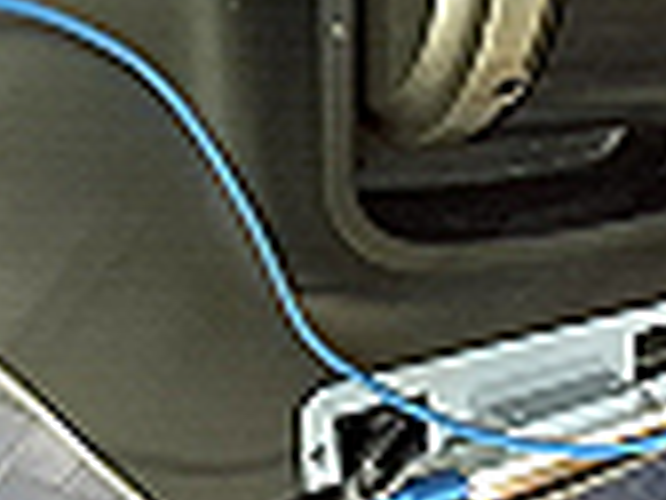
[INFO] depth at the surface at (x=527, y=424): 272 millimetres.
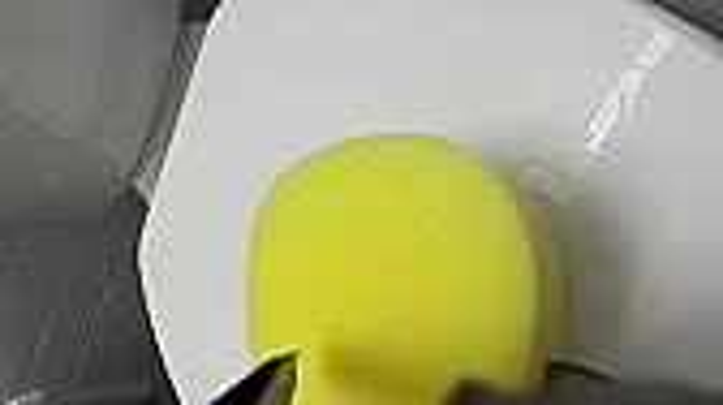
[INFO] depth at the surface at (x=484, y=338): 101 millimetres.
